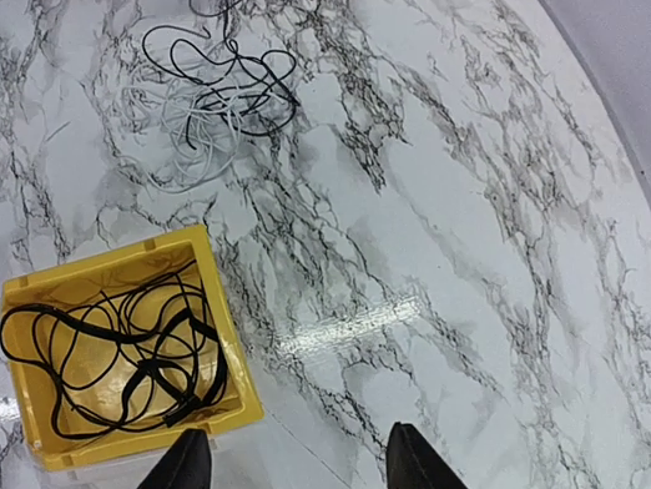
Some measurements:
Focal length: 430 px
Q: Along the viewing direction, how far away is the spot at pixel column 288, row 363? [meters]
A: 0.309m
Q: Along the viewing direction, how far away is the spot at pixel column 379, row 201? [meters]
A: 0.351m
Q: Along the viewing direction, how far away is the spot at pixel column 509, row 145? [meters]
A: 0.385m
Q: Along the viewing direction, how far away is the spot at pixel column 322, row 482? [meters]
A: 0.289m
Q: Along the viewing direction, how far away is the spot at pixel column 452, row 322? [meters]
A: 0.333m
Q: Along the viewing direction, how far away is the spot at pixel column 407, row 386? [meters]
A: 0.316m
